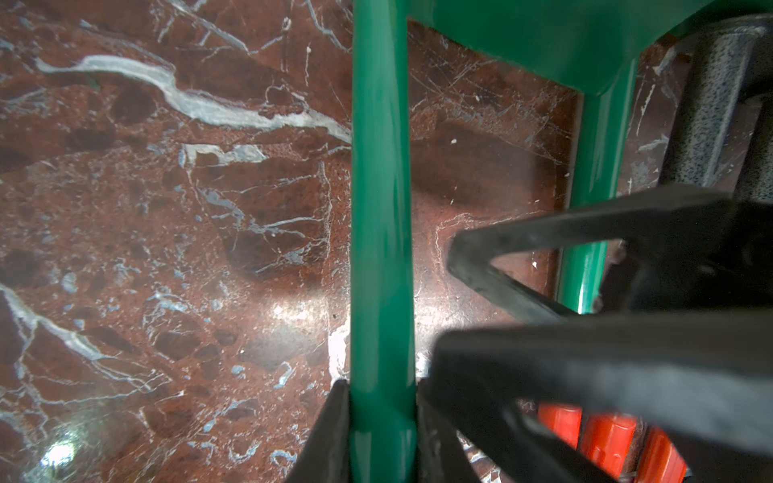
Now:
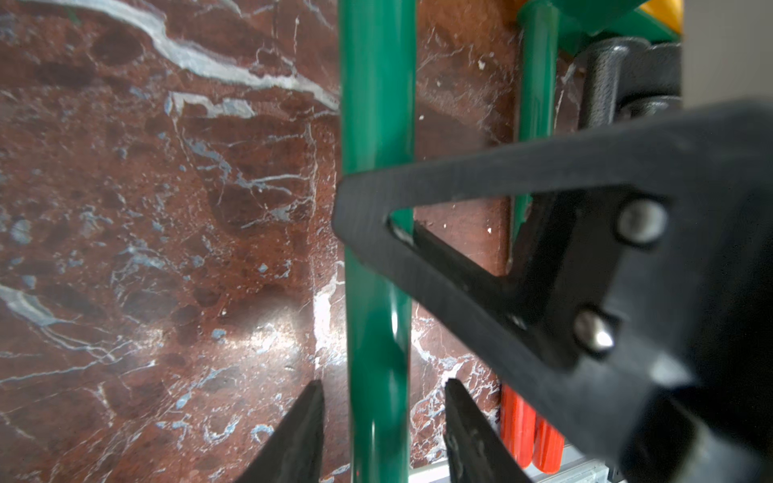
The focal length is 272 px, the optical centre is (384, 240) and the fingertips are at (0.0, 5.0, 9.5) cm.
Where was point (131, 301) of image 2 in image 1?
[160, 340]
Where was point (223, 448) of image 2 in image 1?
[246, 467]
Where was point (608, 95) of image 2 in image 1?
[725, 97]
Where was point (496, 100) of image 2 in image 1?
[554, 109]
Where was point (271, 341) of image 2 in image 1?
[287, 377]
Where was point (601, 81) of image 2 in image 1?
[715, 77]
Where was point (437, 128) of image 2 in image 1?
[473, 151]
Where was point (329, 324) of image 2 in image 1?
[344, 363]
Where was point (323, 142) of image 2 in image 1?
[338, 180]
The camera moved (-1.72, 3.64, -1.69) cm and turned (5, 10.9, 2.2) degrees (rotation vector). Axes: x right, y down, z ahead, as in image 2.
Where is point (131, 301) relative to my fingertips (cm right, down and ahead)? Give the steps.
Same point in image 1: (160, 340)
Lens distortion: small
Corrected for the turn = (160, 340) rotated by (-5, -10.9, -2.2) degrees = (48, 405)
Disparity in y = 405 - 301 = 104 px
Pixels from centre = 405 - 240 = 165 px
Depth = (focal length * move down - pixels from centre * move ahead) / disparity = (272 * 3.64 - 165 * (-1.69)) / 104 = (990.08 - (-278.85)) / 104 = 1268.93 / 104 = 12.2 cm
Right of the camera = (x - centre x) * depth / focal length = (131 - 384) * 12.2 / 272 = -11.3 cm
Down from the camera = (y - centre y) * depth / focal length = (301 - 240) * 12.2 / 272 = 2.7 cm
Offset = (right, down, depth) - fingertips = (-11.3, 2.7, 12.2) - (0.0, 5.0, 9.5) = (-11.3, -2.3, 2.7) cm
Between the fingers? no
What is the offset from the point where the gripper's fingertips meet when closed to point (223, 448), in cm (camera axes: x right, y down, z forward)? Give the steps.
Same point in image 1: (246, 467)
Lens distortion: small
Corrected for the turn = (246, 467) rotated by (-5, -10.9, -2.2) degrees = (168, 553)
Disparity in y = 553 - 448 = 105 px
Pixels from centre = 553 - 240 = 313 px
Depth = (focal length * move down - pixels from centre * move ahead) / disparity = (272 * 3.64 - 313 * (-1.69)) / 105 = (990.08 - (-528.97)) / 105 = 1519.05 / 105 = 14.5 cm
Right of the camera ~ -8.6 cm
Down from the camera ~ 10.5 cm
Offset = (right, down, depth) - fingertips = (-8.6, 10.5, 14.5) - (0.0, 5.0, 9.5) = (-8.6, 5.5, 5.0) cm
Between the fingers? no
